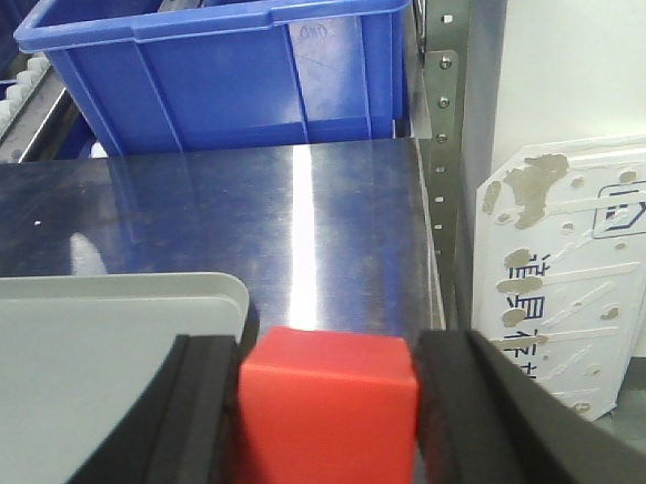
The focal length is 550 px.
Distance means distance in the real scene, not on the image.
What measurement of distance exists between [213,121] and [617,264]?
2.321 ft

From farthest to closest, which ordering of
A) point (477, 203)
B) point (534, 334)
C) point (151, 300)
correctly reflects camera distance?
point (534, 334) > point (477, 203) > point (151, 300)

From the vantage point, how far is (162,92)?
20.36 inches

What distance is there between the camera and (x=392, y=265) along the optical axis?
1.323ft

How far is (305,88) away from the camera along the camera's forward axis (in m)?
0.509

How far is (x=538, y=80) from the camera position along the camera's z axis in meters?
0.701

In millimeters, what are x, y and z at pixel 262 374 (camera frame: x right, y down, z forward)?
(-11, 24, 103)

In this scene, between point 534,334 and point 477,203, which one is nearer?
point 477,203

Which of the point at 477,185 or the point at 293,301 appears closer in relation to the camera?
the point at 293,301

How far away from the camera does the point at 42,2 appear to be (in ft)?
1.703

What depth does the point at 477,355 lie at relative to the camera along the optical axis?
106 mm

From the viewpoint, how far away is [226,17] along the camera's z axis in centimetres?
45.3

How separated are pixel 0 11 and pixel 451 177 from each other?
647mm

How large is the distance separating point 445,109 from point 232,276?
403mm

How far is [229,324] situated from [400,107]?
0.915ft

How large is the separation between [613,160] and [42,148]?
0.750m

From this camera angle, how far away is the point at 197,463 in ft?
0.265

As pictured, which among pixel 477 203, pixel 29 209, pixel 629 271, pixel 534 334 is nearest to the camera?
pixel 29 209

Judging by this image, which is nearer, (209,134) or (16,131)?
(209,134)

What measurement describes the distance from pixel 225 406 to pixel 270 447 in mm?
16

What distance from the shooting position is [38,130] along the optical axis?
25.62 inches

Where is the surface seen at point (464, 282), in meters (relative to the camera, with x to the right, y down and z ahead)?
(0.249, 0.071, 0.975)

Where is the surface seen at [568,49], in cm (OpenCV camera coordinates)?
(30.1, -23.7, 67.4)
